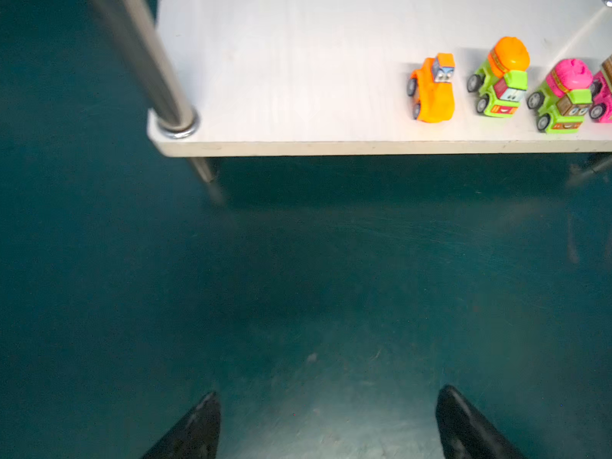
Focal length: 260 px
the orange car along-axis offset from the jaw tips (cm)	17.8
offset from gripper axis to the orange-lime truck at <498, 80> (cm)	14.5 to the right, 11.2 up
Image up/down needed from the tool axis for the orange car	up
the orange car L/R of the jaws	right
